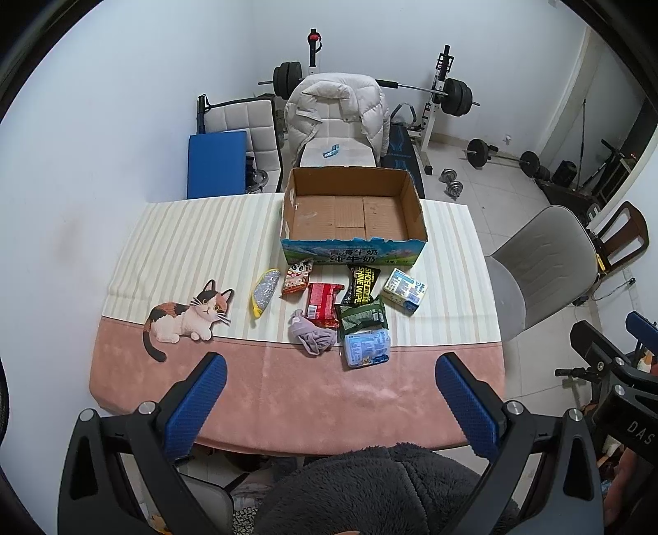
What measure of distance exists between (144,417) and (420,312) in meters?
0.677

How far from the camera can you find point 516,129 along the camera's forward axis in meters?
1.687

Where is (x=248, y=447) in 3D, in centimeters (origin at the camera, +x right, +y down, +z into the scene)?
(-18.9, 41.3, 49.7)

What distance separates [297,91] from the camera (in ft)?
3.836

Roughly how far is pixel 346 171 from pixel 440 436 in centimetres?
82.2

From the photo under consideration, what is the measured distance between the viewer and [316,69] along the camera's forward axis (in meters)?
1.392

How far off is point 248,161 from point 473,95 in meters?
2.016

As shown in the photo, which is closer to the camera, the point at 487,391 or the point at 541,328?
the point at 487,391

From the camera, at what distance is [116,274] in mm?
688

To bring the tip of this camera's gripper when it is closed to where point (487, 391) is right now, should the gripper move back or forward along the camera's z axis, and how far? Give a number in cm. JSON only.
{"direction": "back", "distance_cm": 4.2}

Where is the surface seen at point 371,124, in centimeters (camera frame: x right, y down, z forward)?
(26.1, -88.1, 125.5)

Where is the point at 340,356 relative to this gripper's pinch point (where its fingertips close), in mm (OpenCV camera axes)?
(34, 160, 479)

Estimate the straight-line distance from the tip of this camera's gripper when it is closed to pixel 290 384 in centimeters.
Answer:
50.6

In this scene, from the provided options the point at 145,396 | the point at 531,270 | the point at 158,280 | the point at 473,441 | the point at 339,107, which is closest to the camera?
the point at 473,441

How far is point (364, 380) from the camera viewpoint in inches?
22.87

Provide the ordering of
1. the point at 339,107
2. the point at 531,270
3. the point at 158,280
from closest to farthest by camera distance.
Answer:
the point at 158,280
the point at 531,270
the point at 339,107

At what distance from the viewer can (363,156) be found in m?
1.300

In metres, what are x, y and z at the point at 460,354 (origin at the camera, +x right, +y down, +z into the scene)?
(0.363, 0.208, 0.597)

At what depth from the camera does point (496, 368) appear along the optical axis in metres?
0.568

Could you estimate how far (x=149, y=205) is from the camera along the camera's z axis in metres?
0.808

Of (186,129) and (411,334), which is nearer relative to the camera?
(411,334)

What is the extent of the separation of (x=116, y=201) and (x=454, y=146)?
8.813ft

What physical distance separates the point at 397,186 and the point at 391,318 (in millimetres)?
450

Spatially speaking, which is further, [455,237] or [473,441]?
[455,237]

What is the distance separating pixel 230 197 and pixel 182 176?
1.095ft

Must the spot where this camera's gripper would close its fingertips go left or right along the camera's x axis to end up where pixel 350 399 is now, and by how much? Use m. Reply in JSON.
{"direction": "right", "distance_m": 0.057}

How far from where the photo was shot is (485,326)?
2.070 feet
